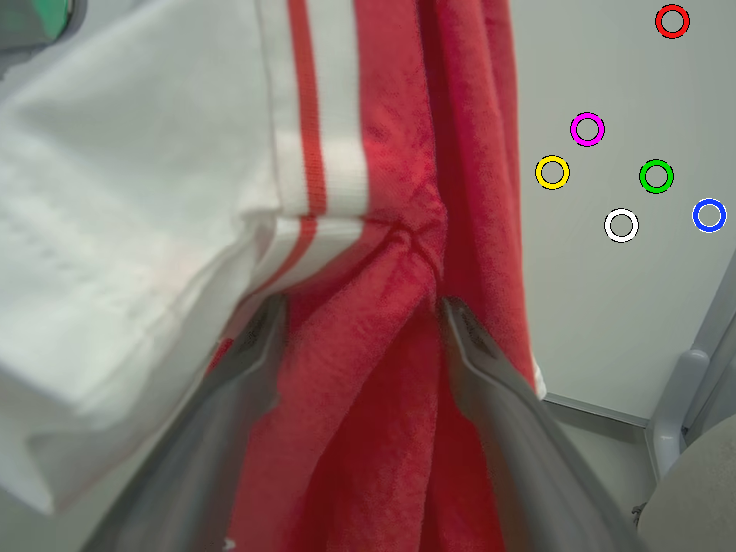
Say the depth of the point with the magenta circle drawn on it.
Approximately 55.0 cm.
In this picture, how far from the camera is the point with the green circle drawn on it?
Approximately 54.0 cm.
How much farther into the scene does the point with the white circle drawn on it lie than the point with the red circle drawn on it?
Approximately 11.1 cm.
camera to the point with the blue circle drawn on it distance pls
Approximately 53.2 cm.
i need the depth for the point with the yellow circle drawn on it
Approximately 58.9 cm.
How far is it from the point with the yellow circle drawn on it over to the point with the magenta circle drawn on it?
Approximately 7.3 cm.
